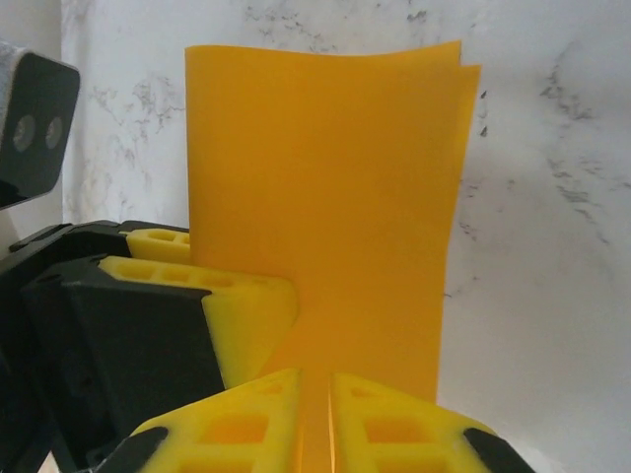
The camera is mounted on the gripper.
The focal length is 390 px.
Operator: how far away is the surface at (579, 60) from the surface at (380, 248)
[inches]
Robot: 2.8 inches
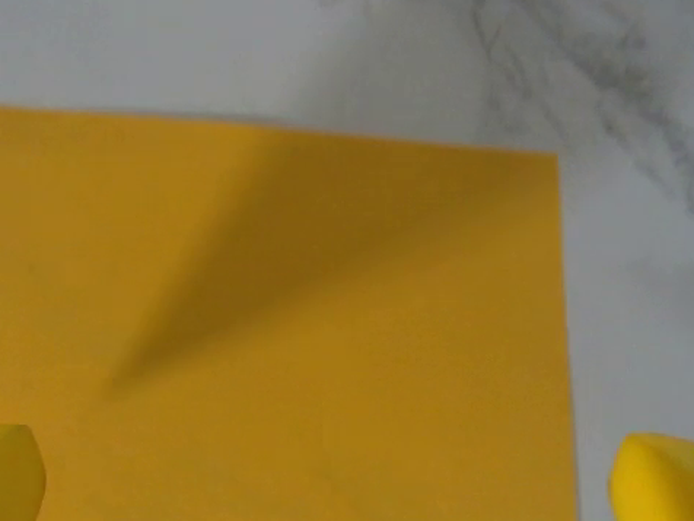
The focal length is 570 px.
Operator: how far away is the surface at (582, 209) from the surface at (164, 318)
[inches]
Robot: 4.1 inches
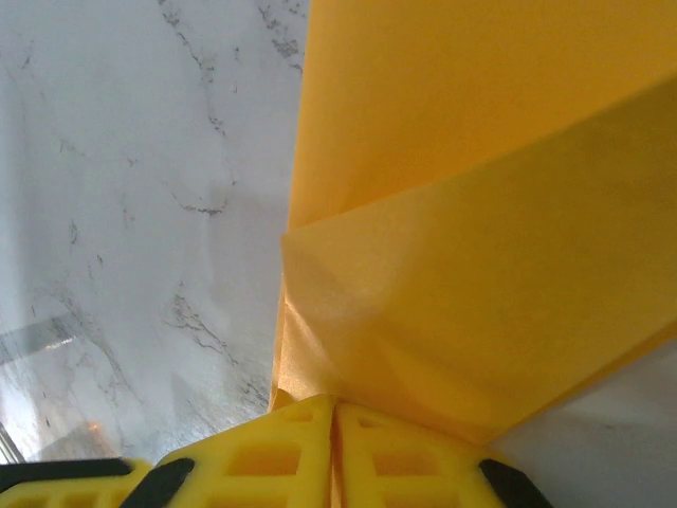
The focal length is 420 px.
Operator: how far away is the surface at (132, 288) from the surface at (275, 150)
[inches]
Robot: 3.7 inches
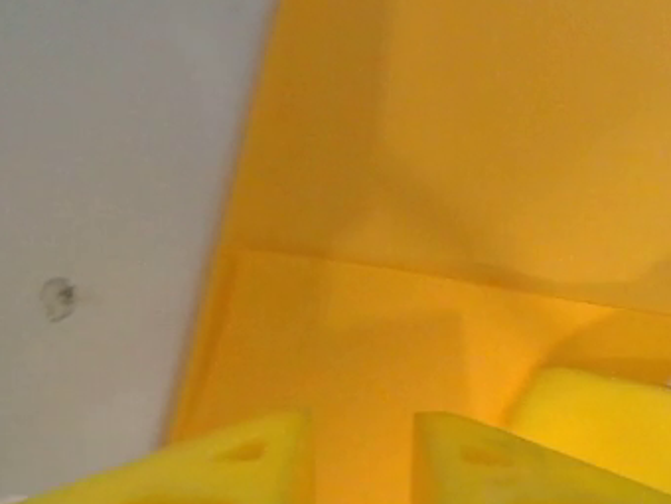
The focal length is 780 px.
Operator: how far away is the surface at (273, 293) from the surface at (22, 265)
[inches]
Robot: 1.4 inches
